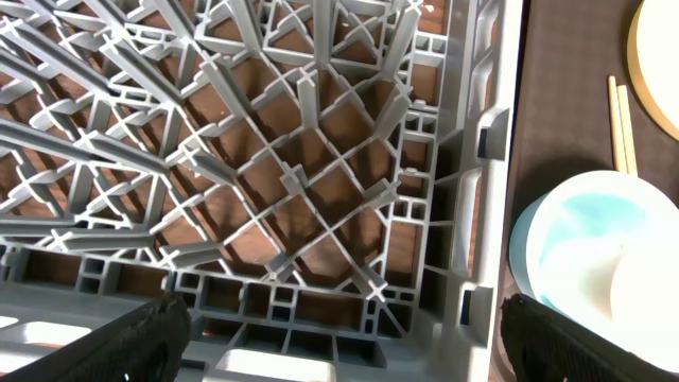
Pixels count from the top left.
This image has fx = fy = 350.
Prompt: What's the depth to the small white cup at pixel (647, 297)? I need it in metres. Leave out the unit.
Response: 0.181

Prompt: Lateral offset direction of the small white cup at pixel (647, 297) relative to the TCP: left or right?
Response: right

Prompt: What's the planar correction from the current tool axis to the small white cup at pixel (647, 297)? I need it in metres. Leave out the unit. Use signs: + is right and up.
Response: (0.163, -0.058)

